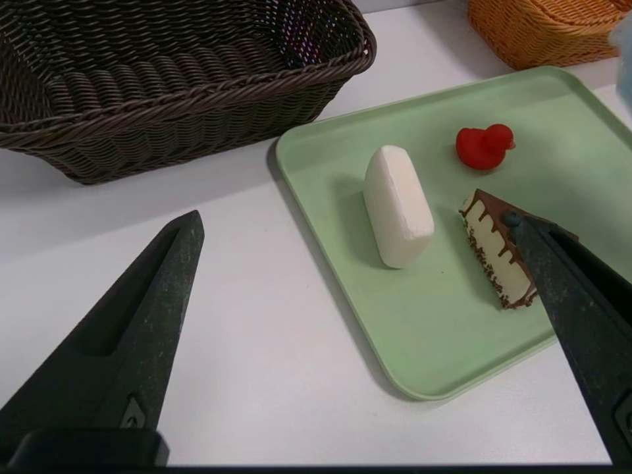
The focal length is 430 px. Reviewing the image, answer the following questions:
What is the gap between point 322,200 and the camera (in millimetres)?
377

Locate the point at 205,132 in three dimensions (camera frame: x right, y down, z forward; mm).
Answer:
(-92, -87, 355)

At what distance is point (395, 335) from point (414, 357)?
0.021 metres

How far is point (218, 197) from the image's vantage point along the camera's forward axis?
0.372 metres

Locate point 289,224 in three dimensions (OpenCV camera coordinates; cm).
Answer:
(-2.2, -1.1, 36.5)

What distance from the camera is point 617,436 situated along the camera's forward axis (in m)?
0.079

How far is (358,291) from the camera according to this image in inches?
13.20

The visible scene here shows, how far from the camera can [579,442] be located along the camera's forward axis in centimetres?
29.4

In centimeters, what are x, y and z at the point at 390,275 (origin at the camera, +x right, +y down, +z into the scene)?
(6.1, 3.1, 34.6)

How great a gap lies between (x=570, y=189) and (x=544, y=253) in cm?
37.0

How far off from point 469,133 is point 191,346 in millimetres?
312

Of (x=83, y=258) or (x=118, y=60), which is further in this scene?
(x=118, y=60)

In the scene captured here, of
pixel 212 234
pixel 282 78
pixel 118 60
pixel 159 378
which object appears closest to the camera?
pixel 159 378

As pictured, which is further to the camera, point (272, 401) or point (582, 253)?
point (272, 401)

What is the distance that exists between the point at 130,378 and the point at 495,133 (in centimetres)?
39.1

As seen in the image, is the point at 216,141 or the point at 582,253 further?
the point at 216,141

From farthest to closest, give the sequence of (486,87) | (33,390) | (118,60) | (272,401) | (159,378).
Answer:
(486,87) → (118,60) → (272,401) → (159,378) → (33,390)

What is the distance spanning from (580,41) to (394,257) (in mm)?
347

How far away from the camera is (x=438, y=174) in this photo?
406mm

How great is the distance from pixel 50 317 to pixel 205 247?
0.119m

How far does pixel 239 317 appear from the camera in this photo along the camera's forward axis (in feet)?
1.043

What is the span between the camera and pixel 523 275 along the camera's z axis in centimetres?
31.1

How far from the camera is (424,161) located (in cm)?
41.3
